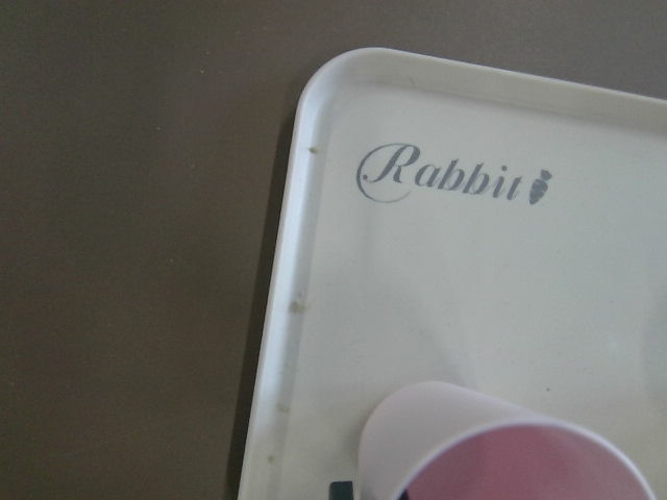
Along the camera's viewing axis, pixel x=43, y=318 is 19 centimetres out.
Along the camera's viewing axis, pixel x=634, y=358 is 21 centimetres out.
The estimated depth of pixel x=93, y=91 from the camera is 20 centimetres.
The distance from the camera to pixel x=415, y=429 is 19 centimetres.
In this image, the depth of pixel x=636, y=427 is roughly 21 centimetres.
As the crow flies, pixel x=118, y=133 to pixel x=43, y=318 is 8 centimetres.
